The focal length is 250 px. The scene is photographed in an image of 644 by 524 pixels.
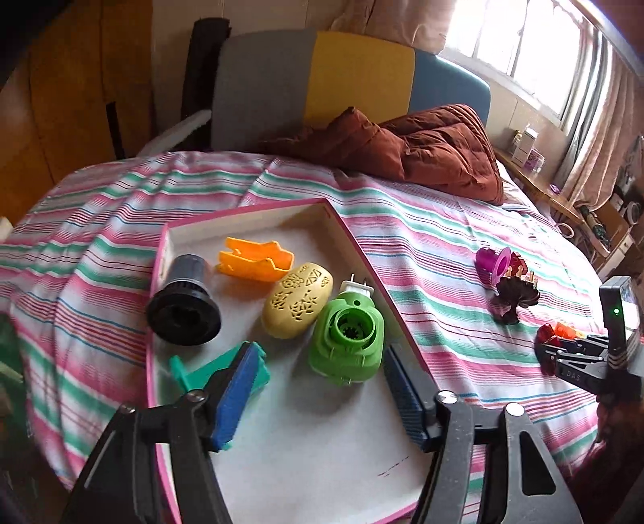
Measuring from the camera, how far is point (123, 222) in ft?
0.885

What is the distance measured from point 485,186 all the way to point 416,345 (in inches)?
17.72

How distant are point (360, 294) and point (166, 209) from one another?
0.291 m

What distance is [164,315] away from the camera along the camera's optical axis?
15.4cm

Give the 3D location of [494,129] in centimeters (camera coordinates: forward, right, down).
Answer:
(93.2, 98.0, -85.2)

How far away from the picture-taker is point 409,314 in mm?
223

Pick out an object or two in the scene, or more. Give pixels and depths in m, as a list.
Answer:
- pink-rimmed tray (249, 213): 0.258 m
- brown quilt (422, 148): 0.416 m
- orange clip (253, 259): 0.219 m

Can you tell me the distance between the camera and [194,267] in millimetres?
177

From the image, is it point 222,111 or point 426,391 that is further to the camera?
point 222,111

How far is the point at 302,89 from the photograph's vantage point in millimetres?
704

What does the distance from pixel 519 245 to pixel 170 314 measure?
1.825 ft

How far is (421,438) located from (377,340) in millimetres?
100

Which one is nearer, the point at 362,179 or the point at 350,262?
the point at 350,262

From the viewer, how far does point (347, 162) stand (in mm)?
385

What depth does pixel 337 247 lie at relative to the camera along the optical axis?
26.5 cm

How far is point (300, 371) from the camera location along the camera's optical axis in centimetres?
17.8

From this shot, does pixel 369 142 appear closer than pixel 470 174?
Yes

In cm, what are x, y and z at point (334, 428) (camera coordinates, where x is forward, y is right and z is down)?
(15.3, 1.0, 10.4)
